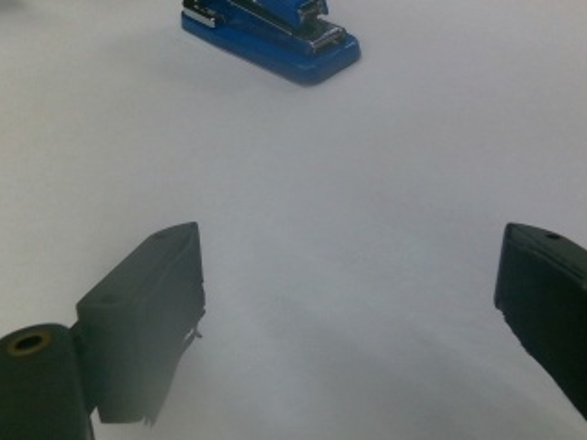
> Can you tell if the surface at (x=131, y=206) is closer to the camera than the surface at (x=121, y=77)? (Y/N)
Y.
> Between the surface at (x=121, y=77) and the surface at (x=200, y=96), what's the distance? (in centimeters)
5.9cm.
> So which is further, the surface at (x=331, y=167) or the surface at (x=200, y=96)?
The surface at (x=200, y=96).
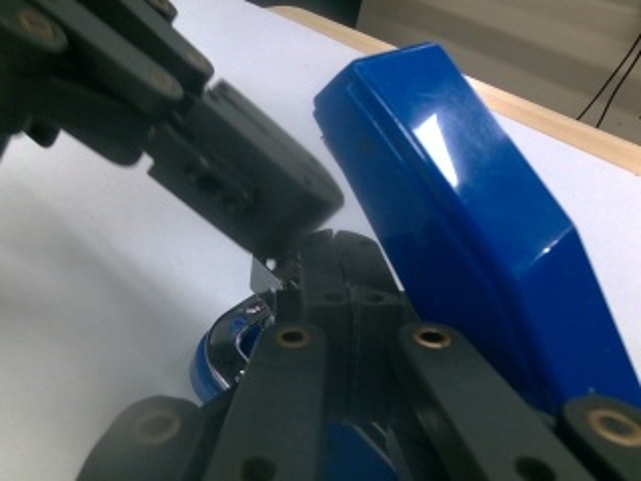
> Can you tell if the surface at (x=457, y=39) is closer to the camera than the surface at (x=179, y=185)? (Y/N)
N.
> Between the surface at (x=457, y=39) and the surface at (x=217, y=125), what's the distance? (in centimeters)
135.7cm.
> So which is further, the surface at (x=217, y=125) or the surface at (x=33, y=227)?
The surface at (x=33, y=227).
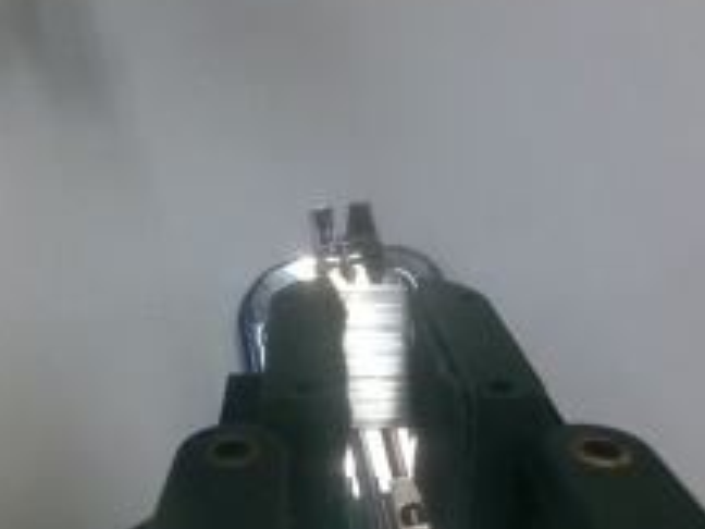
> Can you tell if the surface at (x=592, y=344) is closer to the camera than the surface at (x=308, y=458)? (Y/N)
N.
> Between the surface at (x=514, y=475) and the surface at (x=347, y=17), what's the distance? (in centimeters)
23.4cm.
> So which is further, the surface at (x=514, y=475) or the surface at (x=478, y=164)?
The surface at (x=478, y=164).
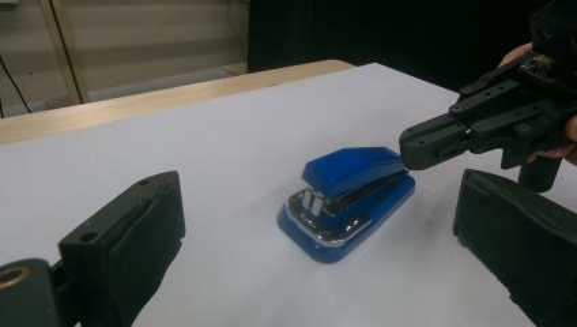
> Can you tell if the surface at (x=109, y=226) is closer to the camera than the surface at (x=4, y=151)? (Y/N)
Y.
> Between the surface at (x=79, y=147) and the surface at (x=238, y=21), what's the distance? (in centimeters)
159.1cm.
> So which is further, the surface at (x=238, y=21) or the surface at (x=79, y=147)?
The surface at (x=238, y=21).
